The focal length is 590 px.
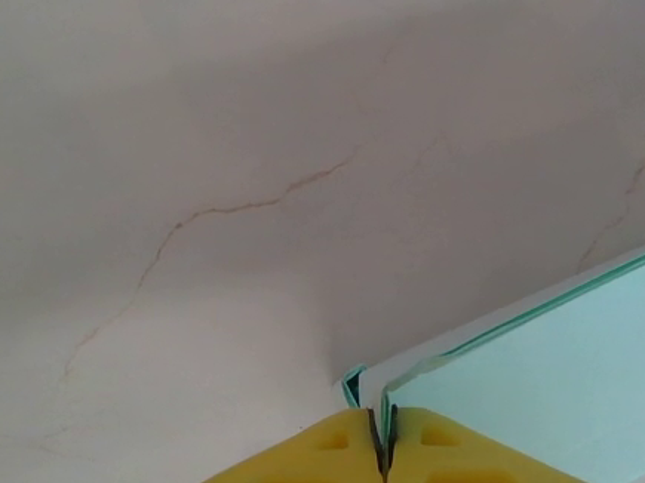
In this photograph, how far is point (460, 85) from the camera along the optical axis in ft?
0.78

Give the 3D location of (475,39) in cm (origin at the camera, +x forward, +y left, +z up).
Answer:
(24.3, -6.6, 8.7)

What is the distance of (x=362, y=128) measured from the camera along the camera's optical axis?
23.4 cm

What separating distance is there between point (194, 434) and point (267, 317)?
0.154 ft

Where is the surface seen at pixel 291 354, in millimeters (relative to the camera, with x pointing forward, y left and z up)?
(215, 11, -41)

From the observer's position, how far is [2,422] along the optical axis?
21.0 centimetres

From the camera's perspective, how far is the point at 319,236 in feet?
0.74

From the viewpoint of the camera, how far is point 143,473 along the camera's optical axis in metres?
0.21

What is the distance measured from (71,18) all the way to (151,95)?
0.156 feet

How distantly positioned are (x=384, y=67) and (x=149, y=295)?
0.13m

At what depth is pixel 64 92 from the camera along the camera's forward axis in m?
0.24

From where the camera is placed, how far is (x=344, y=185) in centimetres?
22.9

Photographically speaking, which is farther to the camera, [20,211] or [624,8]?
[624,8]

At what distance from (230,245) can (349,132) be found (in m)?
0.06

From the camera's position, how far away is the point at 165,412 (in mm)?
211

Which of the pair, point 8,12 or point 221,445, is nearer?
point 221,445

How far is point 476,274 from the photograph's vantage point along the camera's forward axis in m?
0.22

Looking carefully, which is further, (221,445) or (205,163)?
(205,163)

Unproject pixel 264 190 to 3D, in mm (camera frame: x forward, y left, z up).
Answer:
(228, 22, 20)

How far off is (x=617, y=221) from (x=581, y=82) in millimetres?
63

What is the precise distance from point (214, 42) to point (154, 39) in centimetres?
2.4
